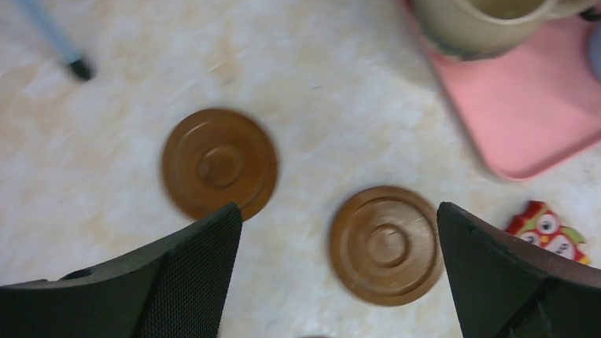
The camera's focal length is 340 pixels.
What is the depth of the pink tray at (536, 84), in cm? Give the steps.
Physical size ≈ 13.5 cm
Opposite edges: (461, 116), (584, 48)
Size in pixels = √((584 - 461)² + (116 - 48)²) = 141 px
Distance = focal length · physical size / size in pixels = 340 · 13.5 / 141 = 32.6 cm
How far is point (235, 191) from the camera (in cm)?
31.0
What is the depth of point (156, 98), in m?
0.321
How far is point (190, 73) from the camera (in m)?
0.321
